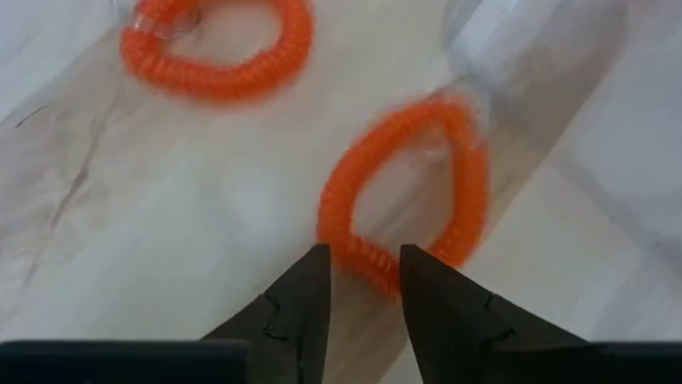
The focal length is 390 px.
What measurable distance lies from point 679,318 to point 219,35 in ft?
0.54

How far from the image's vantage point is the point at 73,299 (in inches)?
3.85

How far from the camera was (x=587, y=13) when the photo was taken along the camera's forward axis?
0.13 meters

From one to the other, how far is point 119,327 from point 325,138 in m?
0.07

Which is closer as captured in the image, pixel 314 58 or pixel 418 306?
pixel 418 306

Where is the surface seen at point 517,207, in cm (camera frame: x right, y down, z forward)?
(5.3, 0.5, 11.8)

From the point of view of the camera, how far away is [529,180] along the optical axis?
0.12 metres

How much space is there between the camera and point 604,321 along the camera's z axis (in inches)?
4.59

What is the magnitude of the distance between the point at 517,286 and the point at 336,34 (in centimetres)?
9.3

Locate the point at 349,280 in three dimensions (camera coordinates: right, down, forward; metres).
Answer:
(0.002, 0.024, 0.107)

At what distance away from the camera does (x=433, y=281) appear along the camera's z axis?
3.23 inches

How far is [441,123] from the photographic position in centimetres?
11.4

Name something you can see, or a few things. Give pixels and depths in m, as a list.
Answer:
- orange-red keychain (403, 196): 0.112 m

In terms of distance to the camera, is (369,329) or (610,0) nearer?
(369,329)

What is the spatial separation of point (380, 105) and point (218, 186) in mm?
53

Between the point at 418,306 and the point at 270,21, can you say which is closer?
the point at 418,306

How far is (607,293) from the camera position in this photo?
0.387 ft

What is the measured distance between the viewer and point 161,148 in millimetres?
107
